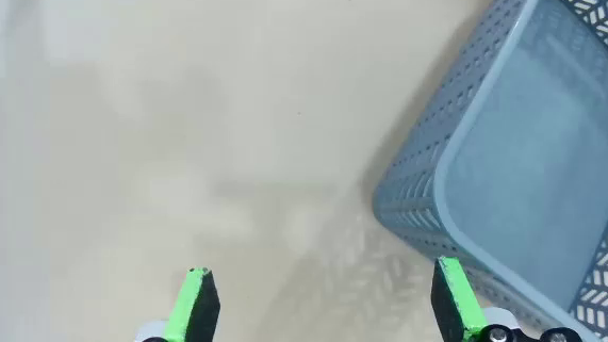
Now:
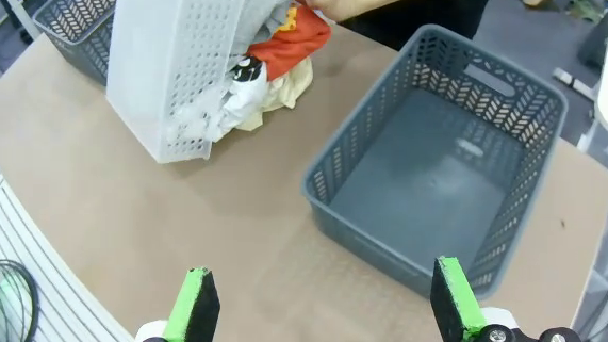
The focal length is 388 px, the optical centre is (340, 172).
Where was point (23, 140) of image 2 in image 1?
out of view
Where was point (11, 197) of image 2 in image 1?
out of view
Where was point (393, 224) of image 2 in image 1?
[497, 207]
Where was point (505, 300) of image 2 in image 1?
hidden
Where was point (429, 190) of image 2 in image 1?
[546, 148]
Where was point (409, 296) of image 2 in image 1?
hidden
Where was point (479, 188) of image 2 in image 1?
[601, 150]
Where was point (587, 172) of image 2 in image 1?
out of view
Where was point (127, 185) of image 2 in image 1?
out of view
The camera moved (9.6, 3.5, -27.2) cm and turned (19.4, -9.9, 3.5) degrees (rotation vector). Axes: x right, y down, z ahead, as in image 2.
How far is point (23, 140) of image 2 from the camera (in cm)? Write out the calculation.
In image 1: out of view, so can't triangulate
Estimated depth ≈ 55.7 cm
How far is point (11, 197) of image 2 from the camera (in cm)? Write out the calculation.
In image 1: out of view, so can't triangulate
Estimated depth ≈ 62.6 cm
